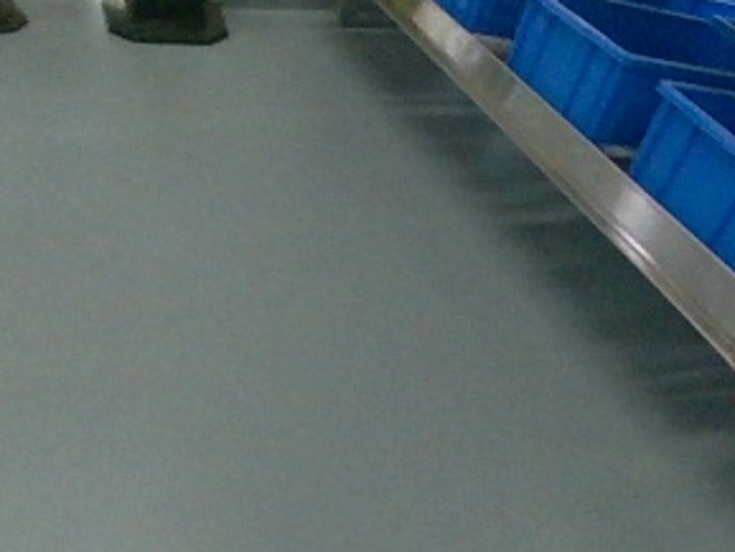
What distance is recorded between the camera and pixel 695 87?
5.582 feet

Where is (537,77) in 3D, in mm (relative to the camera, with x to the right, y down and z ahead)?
(316, -369, 1984)

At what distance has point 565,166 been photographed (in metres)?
1.870

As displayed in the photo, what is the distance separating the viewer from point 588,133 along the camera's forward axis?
1834mm

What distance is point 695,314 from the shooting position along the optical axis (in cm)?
157.3

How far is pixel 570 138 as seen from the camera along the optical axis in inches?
73.01

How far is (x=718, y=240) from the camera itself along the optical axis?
5.136 ft

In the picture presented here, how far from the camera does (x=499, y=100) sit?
6.776ft

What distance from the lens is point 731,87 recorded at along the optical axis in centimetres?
185.5

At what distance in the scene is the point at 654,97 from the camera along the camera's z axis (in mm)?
1795
